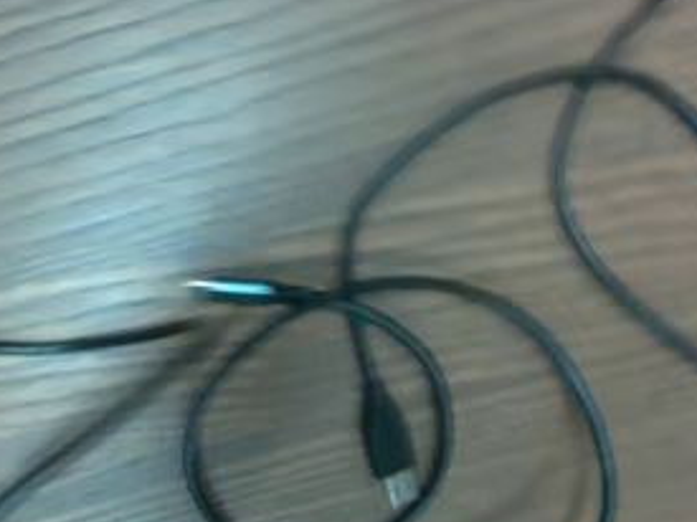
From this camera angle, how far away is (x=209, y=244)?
0.305m

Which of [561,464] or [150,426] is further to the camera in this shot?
[561,464]

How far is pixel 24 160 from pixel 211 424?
0.122 meters

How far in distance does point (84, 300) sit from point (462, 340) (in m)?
0.143

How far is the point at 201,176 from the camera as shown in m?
0.303

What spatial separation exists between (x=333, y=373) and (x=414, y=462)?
0.150 feet

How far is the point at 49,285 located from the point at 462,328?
15.6 cm

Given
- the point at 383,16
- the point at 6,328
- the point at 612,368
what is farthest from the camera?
the point at 612,368

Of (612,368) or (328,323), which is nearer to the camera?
(328,323)

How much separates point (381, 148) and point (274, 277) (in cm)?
6.1

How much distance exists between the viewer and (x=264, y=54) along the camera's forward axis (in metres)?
0.306

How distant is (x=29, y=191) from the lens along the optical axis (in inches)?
11.48

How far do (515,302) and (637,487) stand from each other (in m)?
0.087

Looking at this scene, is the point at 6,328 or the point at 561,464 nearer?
the point at 6,328

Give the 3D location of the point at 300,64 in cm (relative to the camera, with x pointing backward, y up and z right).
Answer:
(-30.8, 7.2, -1.9)

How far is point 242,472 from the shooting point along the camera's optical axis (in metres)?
0.310

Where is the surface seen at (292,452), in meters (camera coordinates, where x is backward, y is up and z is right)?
(-0.313, -0.073, -0.022)

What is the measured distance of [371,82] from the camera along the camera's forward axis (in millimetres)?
313

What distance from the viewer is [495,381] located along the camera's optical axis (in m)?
0.326

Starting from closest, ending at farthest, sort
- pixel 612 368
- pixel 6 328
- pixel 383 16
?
1. pixel 6 328
2. pixel 383 16
3. pixel 612 368

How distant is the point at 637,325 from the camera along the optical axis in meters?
0.335

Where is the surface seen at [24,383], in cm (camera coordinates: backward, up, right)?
(-29.4, -4.6, -12.2)

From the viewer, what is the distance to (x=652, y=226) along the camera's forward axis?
1.098ft
